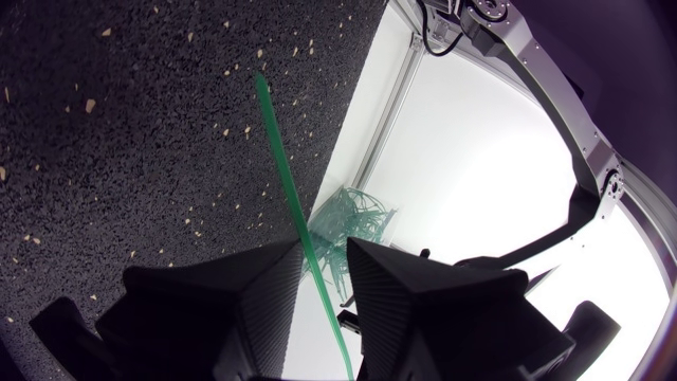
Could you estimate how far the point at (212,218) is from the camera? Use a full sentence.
The point at (212,218) is at a depth of 7 inches.
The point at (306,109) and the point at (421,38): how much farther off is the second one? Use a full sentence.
The point at (421,38) is farther from the camera than the point at (306,109) by 10 inches.
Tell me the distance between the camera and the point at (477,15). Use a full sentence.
The point at (477,15) is at a depth of 7 inches.
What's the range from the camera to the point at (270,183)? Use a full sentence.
The image puts the point at (270,183) at a depth of 10 inches.
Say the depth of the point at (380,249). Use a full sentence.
Looking through the camera, the point at (380,249) is about 3 inches away.
